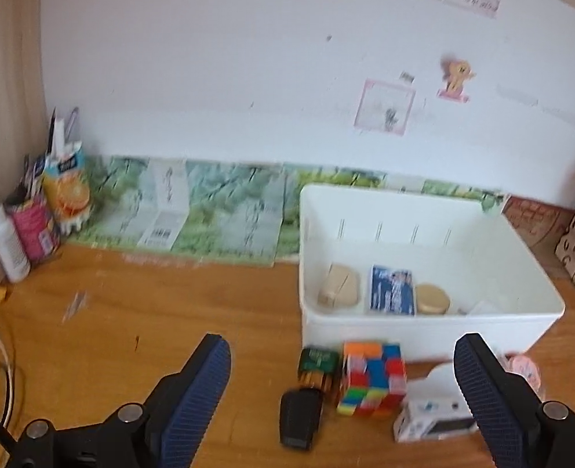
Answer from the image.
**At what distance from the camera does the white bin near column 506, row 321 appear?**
12.2 inches

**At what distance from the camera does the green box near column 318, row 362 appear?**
12.6 inches

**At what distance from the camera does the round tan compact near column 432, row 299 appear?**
16.5 inches

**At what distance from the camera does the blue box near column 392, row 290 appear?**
16.1 inches

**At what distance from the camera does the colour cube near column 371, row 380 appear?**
11.2 inches

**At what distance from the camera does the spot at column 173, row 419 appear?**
2.9 inches

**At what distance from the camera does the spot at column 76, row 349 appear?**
13.7 inches

